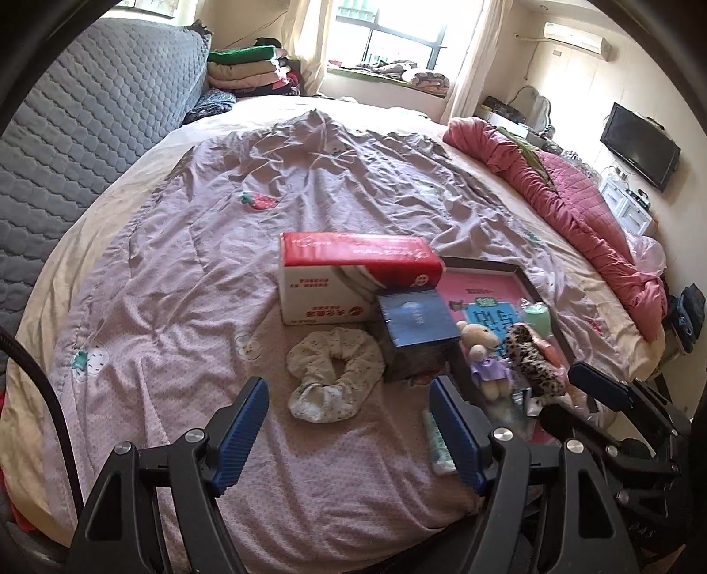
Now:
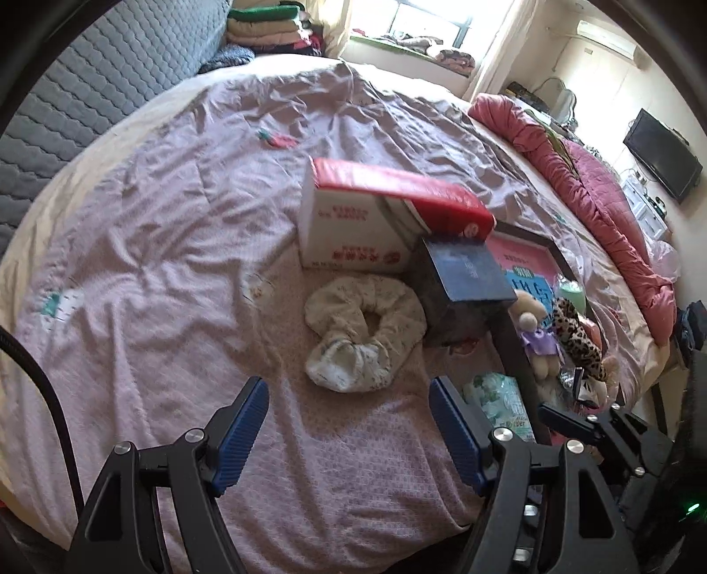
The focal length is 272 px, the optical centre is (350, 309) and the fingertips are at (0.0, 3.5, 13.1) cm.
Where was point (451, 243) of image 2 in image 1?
[405, 293]
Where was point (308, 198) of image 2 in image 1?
[281, 270]
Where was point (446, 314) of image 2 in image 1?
[396, 356]
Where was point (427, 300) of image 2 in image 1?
[385, 344]
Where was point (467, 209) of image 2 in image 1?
[416, 262]
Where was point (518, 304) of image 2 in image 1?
[468, 339]
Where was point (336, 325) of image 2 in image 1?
[309, 373]
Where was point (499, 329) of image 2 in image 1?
[454, 360]
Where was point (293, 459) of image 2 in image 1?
[282, 473]
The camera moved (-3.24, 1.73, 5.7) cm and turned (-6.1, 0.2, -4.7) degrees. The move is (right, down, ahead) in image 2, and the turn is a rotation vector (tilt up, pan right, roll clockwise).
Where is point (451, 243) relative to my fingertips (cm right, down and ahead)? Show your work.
Same point in image 1: (405, 293)
Lens distortion: too large to triangulate
Depth ≈ 22.1 cm
Right of the camera ≈ 8.8 cm
Down from the camera ≈ -5.7 cm
Offset = (right, down, depth) − fingertips = (8.8, -5.7, 22.1) − (0.0, 3.5, 13.1) = (8.8, -9.2, 9.0) cm
If I closed now, would that point be between the fingertips? no
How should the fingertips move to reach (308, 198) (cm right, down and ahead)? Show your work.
Same point in image 1: (281, 270)
Lens distortion: too large to triangulate
Depth ≈ 20.7 cm
Right of the camera ≈ -3.4 cm
Down from the camera ≈ -9.0 cm
Offset = (right, down, depth) − fingertips = (-3.4, -9.0, 20.7) − (0.0, 3.5, 13.1) = (-3.4, -12.5, 7.6) cm
If I closed now, would that point be between the fingertips? no
